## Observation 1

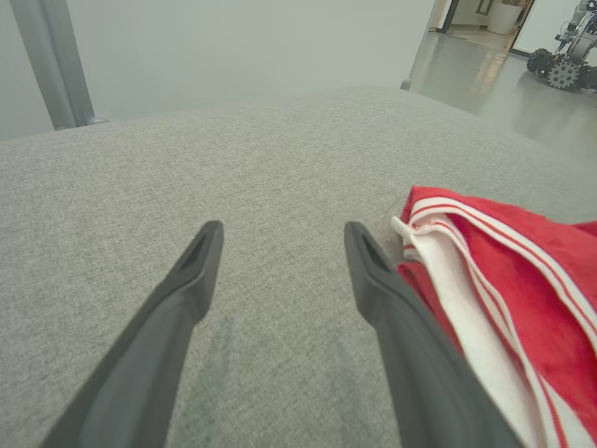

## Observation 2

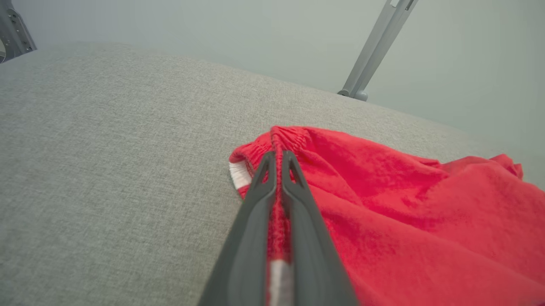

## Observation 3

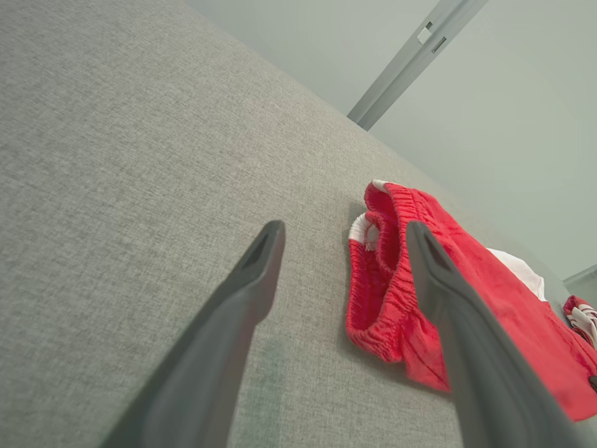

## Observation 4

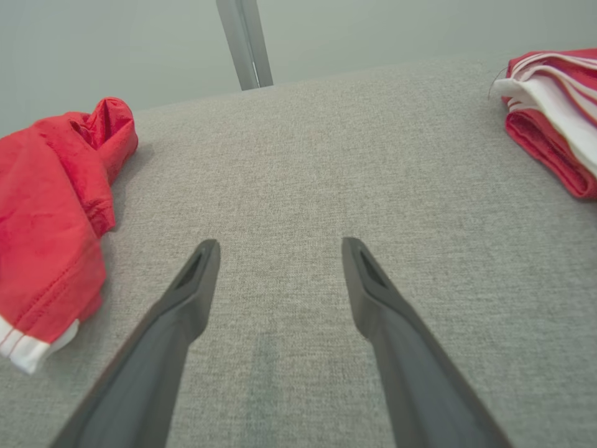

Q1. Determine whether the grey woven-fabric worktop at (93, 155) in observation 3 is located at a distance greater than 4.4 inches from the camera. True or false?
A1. true

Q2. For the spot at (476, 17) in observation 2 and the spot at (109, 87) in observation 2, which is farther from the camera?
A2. the spot at (476, 17) in observation 2

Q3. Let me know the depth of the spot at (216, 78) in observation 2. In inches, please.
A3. approx. 9.3 inches

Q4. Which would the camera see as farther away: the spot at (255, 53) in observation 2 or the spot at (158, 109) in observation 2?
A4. the spot at (255, 53) in observation 2

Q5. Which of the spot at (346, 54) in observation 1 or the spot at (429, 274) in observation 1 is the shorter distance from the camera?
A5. the spot at (429, 274) in observation 1

